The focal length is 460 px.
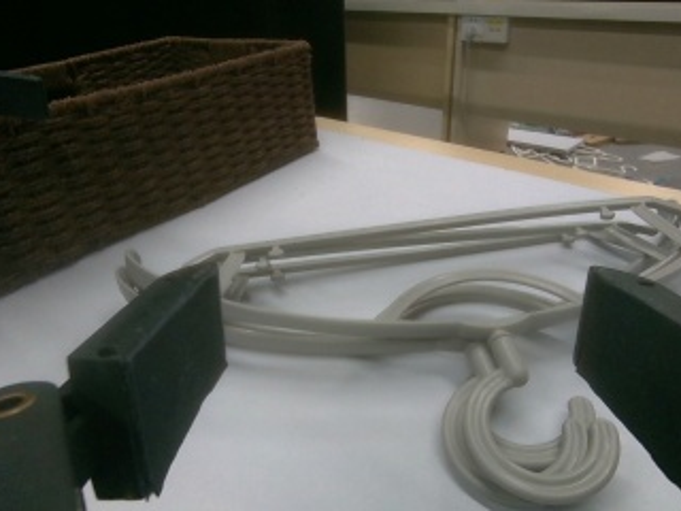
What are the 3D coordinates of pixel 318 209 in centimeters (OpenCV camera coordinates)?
(-2.1, -4.3, 43.7)

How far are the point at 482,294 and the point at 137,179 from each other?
0.987 ft

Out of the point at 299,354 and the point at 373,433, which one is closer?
the point at 373,433

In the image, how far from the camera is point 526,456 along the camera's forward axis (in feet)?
0.672

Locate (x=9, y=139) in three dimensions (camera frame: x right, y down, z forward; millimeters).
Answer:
(-230, -81, 328)

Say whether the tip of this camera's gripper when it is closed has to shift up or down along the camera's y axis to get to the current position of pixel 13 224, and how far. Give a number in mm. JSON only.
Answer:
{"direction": "up", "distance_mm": 29}

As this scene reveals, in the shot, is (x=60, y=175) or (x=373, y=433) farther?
(x=60, y=175)

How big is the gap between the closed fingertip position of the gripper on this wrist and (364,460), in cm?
13.9

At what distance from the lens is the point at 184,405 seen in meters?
0.081

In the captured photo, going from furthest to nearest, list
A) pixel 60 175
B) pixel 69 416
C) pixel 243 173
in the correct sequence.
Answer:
pixel 243 173 > pixel 60 175 > pixel 69 416

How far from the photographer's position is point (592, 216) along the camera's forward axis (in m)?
0.399

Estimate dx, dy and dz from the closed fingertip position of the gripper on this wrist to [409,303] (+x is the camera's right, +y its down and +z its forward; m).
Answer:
(0.033, 0.025, 0.191)

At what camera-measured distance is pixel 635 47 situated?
1238 mm

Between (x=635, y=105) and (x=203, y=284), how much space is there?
5.162ft

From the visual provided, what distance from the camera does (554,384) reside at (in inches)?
9.68

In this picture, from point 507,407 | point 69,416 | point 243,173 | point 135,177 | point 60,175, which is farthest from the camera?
point 243,173

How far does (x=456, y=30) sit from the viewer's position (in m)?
1.317

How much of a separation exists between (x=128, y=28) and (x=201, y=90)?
0.491m

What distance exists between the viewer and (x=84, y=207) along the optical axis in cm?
37.7

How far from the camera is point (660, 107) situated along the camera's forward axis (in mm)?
1294

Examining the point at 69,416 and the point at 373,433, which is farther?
the point at 373,433

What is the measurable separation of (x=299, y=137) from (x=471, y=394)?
38.9 centimetres

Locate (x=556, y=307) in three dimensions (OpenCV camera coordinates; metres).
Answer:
(0.136, 0.033, 0.285)

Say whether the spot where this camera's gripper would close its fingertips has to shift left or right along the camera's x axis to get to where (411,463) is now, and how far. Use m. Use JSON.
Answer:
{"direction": "right", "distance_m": 0.021}

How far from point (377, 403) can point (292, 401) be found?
46 millimetres

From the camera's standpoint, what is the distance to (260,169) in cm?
50.5
